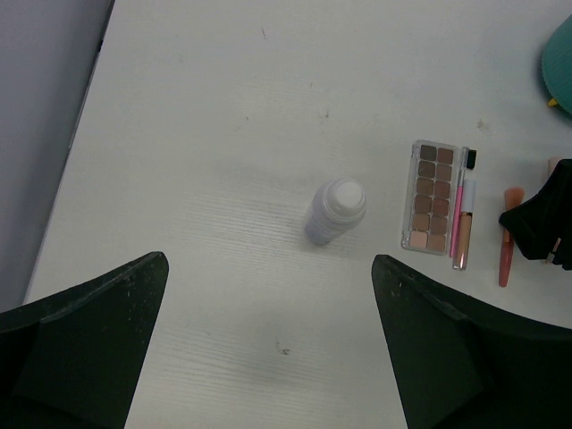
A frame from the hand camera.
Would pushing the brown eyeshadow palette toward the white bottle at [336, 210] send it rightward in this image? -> No.
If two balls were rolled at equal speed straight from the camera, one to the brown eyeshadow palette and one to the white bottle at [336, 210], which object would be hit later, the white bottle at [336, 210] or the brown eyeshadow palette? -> The brown eyeshadow palette.
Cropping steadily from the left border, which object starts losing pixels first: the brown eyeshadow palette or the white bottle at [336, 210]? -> The white bottle.
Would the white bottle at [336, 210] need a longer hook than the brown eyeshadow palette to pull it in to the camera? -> No.
